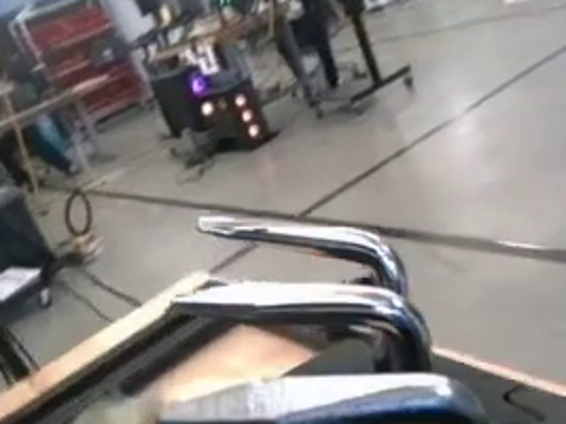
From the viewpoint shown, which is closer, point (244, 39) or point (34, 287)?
point (34, 287)

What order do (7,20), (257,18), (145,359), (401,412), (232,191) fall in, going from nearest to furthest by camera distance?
1. (401,412)
2. (145,359)
3. (232,191)
4. (257,18)
5. (7,20)

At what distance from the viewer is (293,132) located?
4.873m

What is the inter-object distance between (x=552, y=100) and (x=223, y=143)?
2.418m

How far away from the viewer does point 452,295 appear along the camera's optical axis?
7.415ft

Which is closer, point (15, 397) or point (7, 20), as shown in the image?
point (15, 397)

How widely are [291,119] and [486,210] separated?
2684mm

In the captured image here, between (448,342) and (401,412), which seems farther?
(448,342)

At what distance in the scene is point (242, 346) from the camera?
0.611 m

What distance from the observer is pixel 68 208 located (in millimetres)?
4419

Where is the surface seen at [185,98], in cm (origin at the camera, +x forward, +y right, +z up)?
(513.8, -70.7, 82.2)

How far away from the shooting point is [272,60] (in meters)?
5.502

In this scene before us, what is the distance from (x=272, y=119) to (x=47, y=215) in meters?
1.768

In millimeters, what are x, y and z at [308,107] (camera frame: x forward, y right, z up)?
(5260, 198, 784)

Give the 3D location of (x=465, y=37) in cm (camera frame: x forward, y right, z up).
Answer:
(546.8, 144.4, 137.4)

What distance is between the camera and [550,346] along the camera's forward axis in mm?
1834

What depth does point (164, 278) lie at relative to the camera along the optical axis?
128.87 inches

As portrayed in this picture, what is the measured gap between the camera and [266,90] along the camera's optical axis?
5.457 metres

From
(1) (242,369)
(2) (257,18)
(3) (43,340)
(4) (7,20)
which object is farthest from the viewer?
(4) (7,20)

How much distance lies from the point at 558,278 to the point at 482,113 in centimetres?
185.9

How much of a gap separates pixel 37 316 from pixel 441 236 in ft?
6.633

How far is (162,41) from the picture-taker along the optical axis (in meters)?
5.462

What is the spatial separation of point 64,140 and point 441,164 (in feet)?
11.254
